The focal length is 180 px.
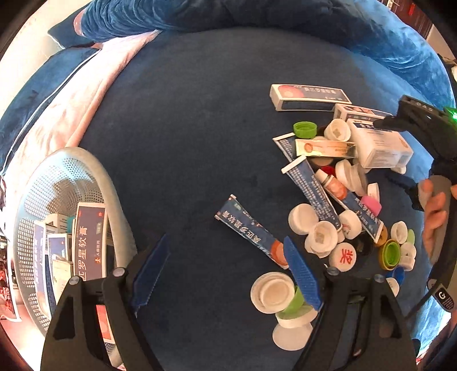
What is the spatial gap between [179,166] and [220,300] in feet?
0.507

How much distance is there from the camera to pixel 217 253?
165mm

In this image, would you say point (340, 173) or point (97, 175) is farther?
point (340, 173)

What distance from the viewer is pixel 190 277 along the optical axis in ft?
0.516

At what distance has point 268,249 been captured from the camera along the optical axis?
0.151 metres

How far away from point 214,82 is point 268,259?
0.272 meters

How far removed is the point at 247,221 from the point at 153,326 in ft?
0.523

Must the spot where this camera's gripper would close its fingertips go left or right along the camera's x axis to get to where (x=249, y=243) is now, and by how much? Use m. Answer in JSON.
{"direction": "right", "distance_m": 0.022}

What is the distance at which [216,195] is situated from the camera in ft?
0.610

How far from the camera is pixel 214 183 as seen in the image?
19.0 centimetres

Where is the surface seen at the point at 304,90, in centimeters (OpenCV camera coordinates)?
(11.1, -14.3, 20.5)

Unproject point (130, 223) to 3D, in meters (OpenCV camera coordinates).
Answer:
(-0.114, 0.040, 0.180)

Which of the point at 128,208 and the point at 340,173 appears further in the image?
the point at 128,208

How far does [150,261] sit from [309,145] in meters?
0.173

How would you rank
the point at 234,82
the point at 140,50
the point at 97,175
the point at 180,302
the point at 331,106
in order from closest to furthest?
the point at 97,175
the point at 180,302
the point at 331,106
the point at 234,82
the point at 140,50

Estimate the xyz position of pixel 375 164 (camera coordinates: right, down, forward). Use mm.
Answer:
(184, -31, 158)

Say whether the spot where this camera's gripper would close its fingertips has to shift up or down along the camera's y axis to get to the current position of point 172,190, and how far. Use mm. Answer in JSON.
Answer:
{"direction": "up", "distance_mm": 35}

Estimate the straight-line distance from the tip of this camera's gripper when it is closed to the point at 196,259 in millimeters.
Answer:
57

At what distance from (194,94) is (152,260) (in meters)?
0.248

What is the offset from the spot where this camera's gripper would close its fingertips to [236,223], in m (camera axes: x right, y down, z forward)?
(0.008, -0.003, 0.032)

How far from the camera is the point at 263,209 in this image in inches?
6.98

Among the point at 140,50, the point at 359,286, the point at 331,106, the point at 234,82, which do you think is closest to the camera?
the point at 359,286

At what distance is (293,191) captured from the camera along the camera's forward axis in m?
0.181

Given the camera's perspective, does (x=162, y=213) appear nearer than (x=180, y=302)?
No

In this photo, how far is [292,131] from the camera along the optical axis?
0.684 feet

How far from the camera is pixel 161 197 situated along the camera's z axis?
0.189m

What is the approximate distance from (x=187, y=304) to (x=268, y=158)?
18.3cm
